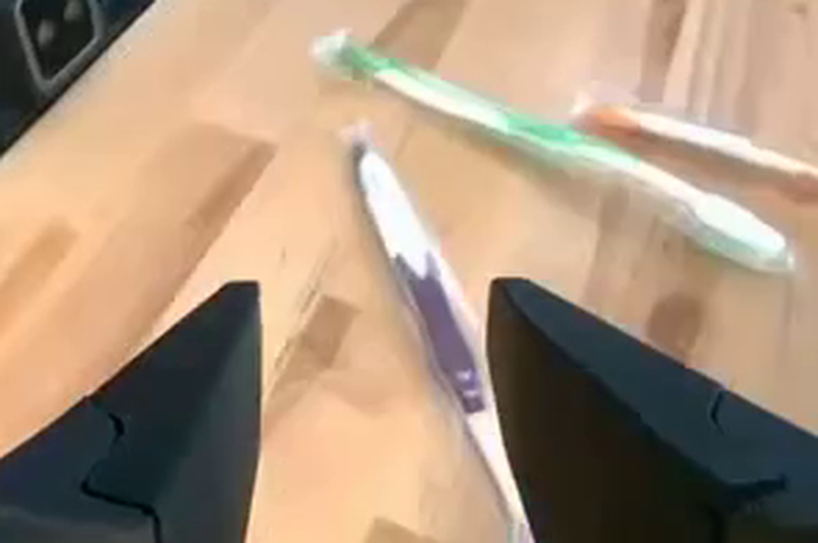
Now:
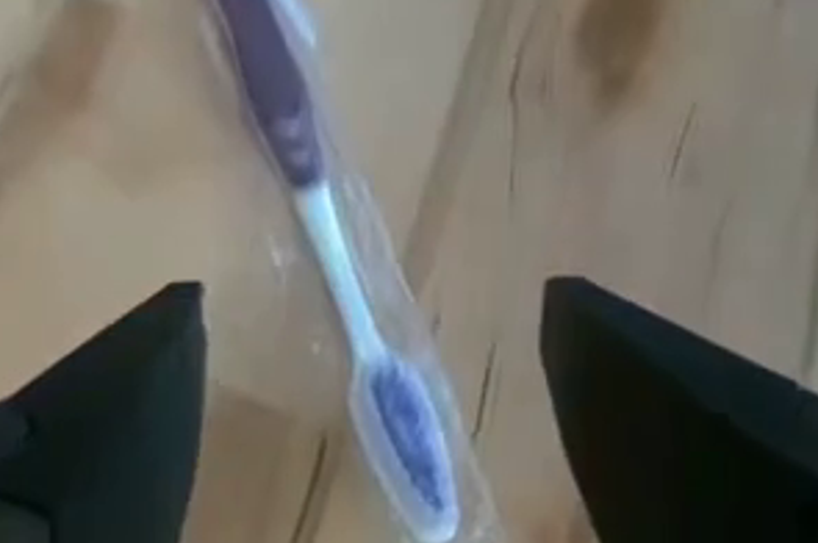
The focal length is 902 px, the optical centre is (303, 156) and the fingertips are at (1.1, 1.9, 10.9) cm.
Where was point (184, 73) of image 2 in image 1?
[396, 345]
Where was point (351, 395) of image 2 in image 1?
out of view
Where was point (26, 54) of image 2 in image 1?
[296, 334]
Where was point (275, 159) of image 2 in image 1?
[455, 395]
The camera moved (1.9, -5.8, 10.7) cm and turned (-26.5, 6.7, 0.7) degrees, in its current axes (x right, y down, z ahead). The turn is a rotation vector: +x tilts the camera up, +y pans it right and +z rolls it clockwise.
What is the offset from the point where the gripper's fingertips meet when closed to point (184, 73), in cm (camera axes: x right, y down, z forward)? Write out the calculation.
Same point in image 1: (396, 345)
Lens distortion: small
Without the rotation = (396, 345) rotated by (26.5, -6.7, -0.7) degrees = (288, -81)
Disparity in y = -81 - 73 = -154 px
Pixels from centre = -81 - 156 = -237 px
Depth = (focal length * move down - pixels from centre * move ahead) / disparity = (902 * (-5.8) - (-237) * 10.7) / (-154) = (-5231.6 - (-2535.9)) / (-154) = -2695.7 / (-154) = 17.5 cm
Right of the camera = (x - centre x) * depth / focal length = (184 - 303) * 17.5 / 902 = -2.3 cm
Down from the camera = (y - centre y) * depth / focal length = (73 - 156) * 17.5 / 902 = -1.6 cm
Offset = (right, down, depth) - fingertips = (-2.3, -1.6, 17.5) - (1.1, 1.9, 10.9) = (-3.4, -3.5, 6.6) cm
Between the fingers? no
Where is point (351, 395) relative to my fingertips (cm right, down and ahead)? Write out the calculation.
Same point in image 1: out of view, so can't triangulate
Depth ~ 16.2 cm
Right of the camera = (x - centre x) * depth / focal length = (351 - 303) * 16.2 / 902 = 0.9 cm
Down from the camera = (y - centre y) * depth / focal length = (395 - 156) * 16.2 / 902 = 4.3 cm
Offset = (right, down, depth) - fingertips = (0.9, 4.3, 16.2) - (1.1, 1.9, 10.9) = (-0.2, 2.4, 5.3) cm
Between the fingers? no
